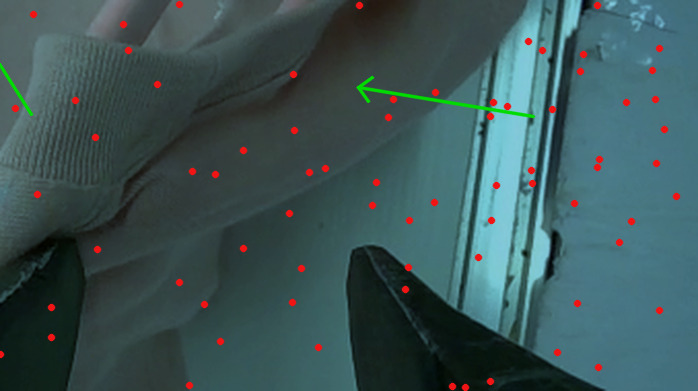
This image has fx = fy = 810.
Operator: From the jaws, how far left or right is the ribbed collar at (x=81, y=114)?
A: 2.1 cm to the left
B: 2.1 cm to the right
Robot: A
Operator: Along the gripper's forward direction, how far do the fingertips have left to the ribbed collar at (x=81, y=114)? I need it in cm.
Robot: 1.2 cm.
